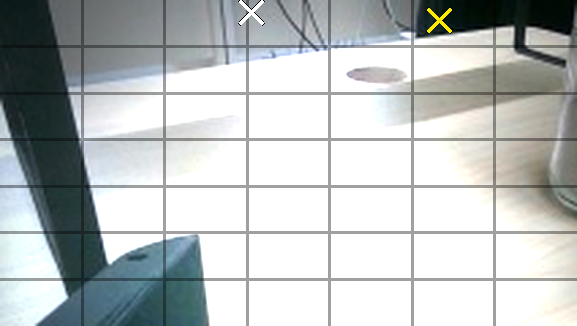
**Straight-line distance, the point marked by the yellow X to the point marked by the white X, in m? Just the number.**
0.44

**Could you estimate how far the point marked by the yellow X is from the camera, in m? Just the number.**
1.40

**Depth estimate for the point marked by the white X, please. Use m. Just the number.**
1.47

